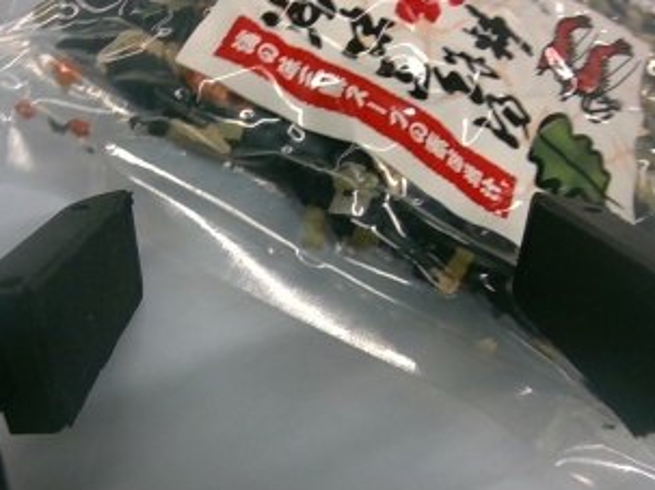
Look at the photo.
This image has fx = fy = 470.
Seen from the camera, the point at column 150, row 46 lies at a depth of 98 mm.
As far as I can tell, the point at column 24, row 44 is 92 mm from the camera.
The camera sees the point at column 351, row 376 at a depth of 102 mm.
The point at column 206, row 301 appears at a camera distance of 97 mm.
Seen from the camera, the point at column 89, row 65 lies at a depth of 94 mm.
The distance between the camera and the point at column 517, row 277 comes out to 100 mm.
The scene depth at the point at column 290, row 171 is 98 mm.
